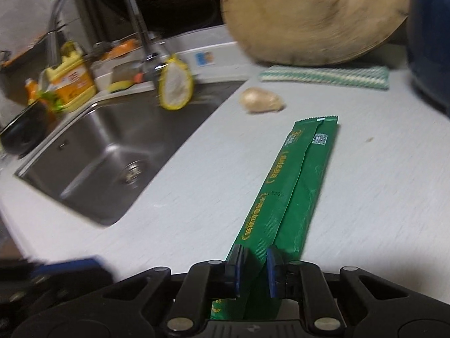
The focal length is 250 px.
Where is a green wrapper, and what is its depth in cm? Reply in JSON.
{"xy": [279, 216], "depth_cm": 17.6}
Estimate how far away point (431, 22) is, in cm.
19.9
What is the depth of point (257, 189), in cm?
24.2
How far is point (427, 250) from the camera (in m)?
0.16
